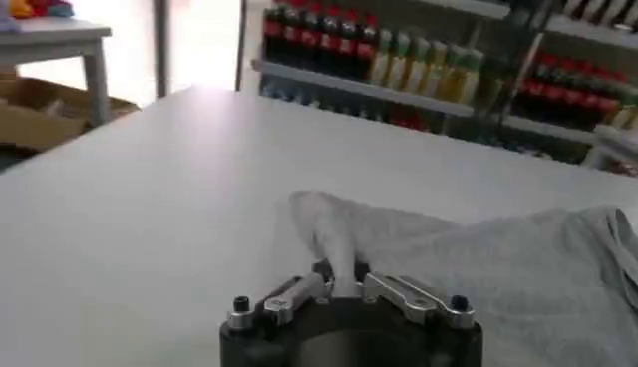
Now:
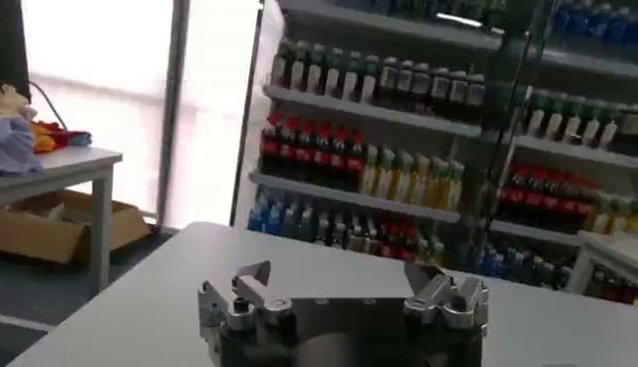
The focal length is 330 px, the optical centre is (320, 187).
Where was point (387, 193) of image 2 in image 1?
[398, 84]
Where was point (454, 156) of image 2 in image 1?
[473, 43]
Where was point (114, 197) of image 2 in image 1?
[110, 91]
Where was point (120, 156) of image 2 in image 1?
[108, 29]
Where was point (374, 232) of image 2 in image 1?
hidden
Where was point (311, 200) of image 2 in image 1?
[317, 92]
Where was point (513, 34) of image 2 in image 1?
out of view
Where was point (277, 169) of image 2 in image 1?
[281, 55]
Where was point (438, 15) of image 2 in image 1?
out of view
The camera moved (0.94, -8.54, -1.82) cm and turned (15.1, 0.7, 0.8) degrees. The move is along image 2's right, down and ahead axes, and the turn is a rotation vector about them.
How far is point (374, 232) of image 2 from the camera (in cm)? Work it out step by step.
In image 1: hidden, so can't triangulate
Depth ≈ 138.5 cm
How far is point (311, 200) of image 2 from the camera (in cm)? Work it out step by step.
In image 1: (317, 92)
Lens distortion: small
Without the rotation = (317, 92) rotated by (-15.1, -0.7, -0.8) degrees = (312, 182)
Parallax in y = 182 − 200 = -18 px
Pixels from centre = 182 − 187 = -5 px
Depth = (focal length × move down − pixels from centre × move ahead) / parallax = (330 × (-8.54) − (-5) × (-1.82)) / (-18) = (-2818.2 − 9.1) / (-18) = -2827.3 / (-18) = 157.1 cm
